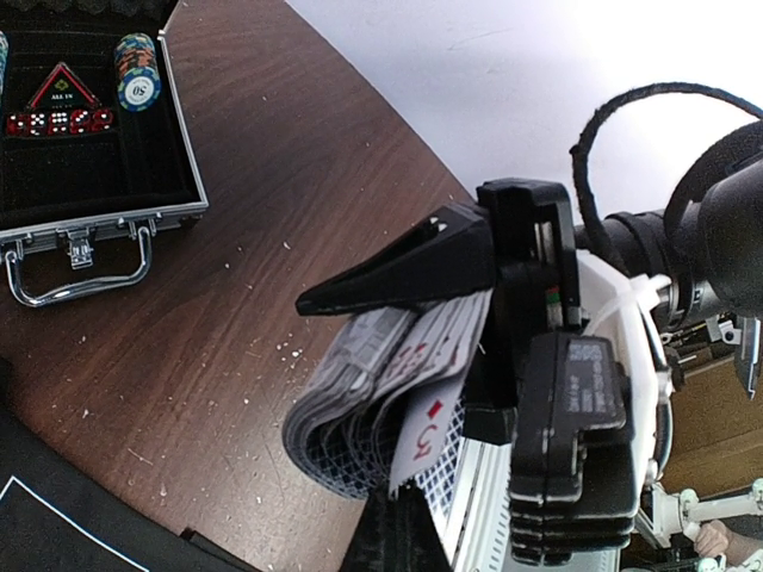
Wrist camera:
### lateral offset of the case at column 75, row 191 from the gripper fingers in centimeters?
22.9 centimeters to the left

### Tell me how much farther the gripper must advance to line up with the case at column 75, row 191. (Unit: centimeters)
16.2 centimeters

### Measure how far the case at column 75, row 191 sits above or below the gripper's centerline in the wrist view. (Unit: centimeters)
6.4 centimeters up

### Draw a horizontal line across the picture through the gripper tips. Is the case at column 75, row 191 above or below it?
above

